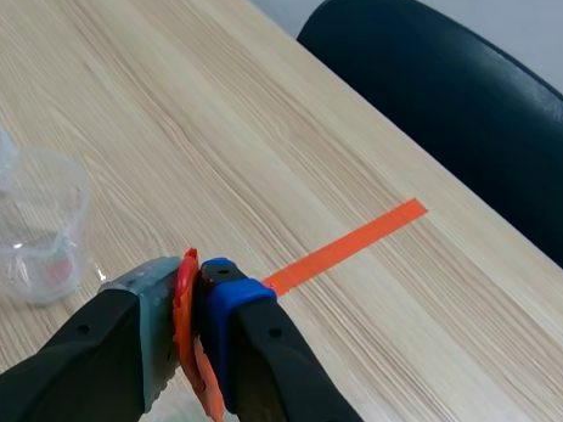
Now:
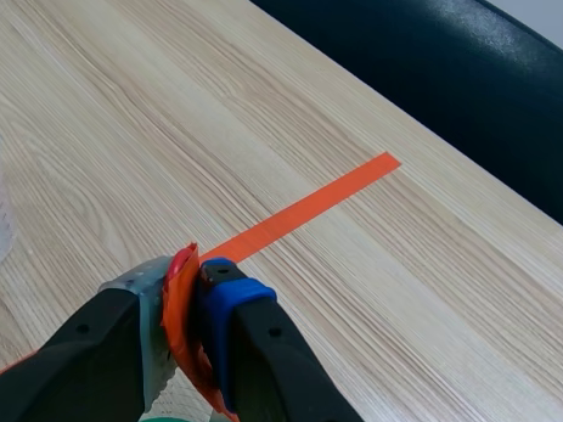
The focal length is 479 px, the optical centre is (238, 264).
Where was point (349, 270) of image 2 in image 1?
[374, 308]
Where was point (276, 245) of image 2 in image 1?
[311, 282]
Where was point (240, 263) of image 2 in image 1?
[279, 296]
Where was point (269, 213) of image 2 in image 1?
[306, 252]
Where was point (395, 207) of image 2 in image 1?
[419, 251]
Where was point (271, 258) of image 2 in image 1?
[307, 294]
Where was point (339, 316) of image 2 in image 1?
[363, 350]
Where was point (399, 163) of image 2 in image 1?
[426, 210]
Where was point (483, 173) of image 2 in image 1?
[503, 222]
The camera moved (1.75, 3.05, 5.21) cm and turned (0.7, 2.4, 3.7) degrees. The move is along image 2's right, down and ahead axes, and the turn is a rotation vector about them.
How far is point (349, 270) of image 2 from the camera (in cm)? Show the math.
In image 1: (374, 308)
Lens distortion: small
Corrected for the turn = (374, 308) rotated by (-0.7, -2.4, -3.7) degrees = (355, 305)
Parallax in y = 305 - 270 = 35 px
Pixels from centre = 305 - 264 = 41 px
Depth = (focal length * move down - pixels from centre * move ahead) / parallax = (479 * 3.05 - 41 * 5.21) / 35 = (1460.95 - 213.61) / 35 = 1247.34 / 35 = 35.6 cm
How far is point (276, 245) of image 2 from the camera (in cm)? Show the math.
In image 1: (311, 282)
Lens distortion: small
Corrected for the turn = (311, 282) rotated by (-0.7, -2.4, -3.7) degrees = (292, 284)
Parallax in y = 284 - 245 = 39 px
Pixels from centre = 284 - 264 = 20 px
Depth = (focal length * move down - pixels from centre * move ahead) / parallax = (479 * 3.05 - 20 * 5.21) / 39 = (1460.95 - 104.2) / 39 = 1356.75 / 39 = 34.8 cm
